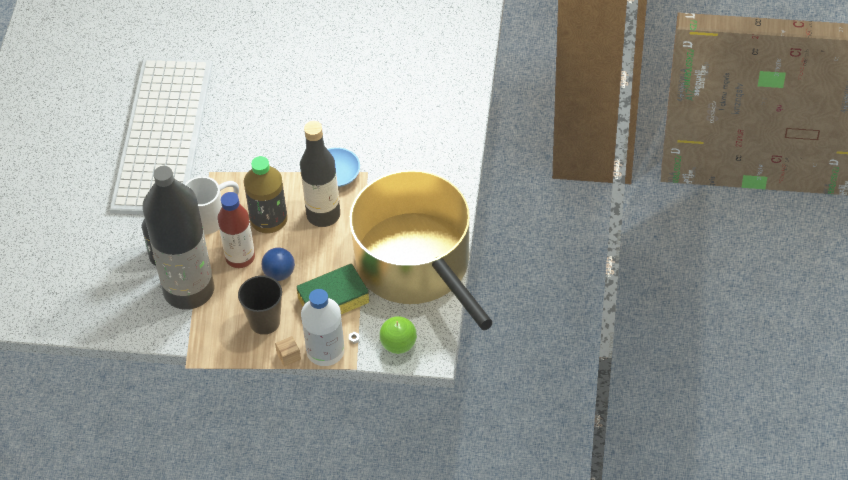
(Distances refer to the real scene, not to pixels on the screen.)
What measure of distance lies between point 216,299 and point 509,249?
1.175m

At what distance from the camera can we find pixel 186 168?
11.166ft

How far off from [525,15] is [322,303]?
183.8 centimetres

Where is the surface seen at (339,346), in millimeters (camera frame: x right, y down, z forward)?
(-138, 174, 3135)

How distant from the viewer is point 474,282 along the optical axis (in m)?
4.235

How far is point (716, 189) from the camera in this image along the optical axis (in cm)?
437.0

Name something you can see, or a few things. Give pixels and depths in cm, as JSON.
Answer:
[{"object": "block", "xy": [288, 351], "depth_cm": 314.0}, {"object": "ball", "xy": [278, 263], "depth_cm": 322.3}]

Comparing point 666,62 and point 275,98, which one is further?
point 666,62

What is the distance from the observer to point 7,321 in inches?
127.29

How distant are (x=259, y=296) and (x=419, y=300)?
0.877ft

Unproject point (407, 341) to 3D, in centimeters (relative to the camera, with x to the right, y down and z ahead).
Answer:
(-2.7, 16.6, 313.2)

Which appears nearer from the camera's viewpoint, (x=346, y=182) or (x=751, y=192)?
(x=346, y=182)

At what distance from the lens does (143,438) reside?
13.188 ft

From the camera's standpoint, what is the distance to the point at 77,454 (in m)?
4.001

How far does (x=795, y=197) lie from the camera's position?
4.348 m

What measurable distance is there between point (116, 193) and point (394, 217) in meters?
0.493

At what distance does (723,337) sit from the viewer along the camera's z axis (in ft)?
13.536

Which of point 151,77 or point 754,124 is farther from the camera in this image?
point 754,124
